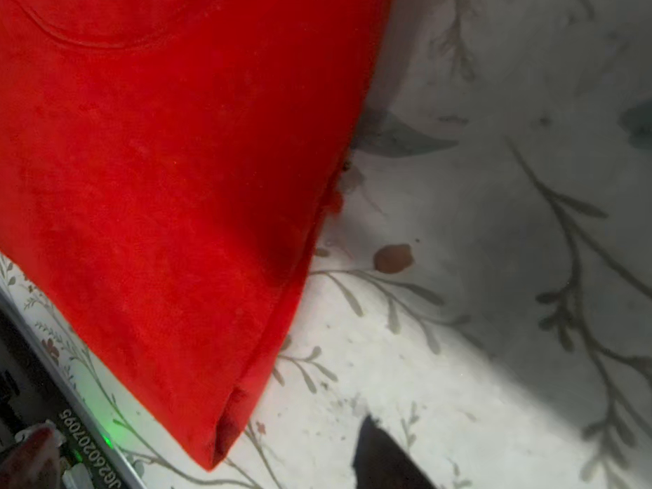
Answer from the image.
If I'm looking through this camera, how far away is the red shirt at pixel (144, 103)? 144 mm.
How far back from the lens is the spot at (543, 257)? 131 mm.
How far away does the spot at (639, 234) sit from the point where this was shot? 123 mm.
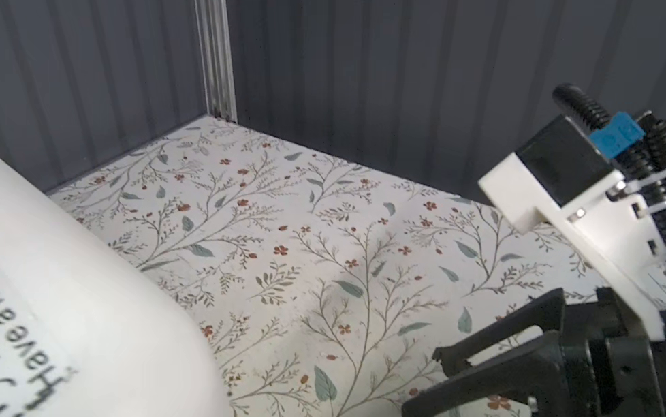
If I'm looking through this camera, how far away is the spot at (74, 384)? 114 mm.
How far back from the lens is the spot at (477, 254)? 506 mm.
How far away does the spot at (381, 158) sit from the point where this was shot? 723 mm.
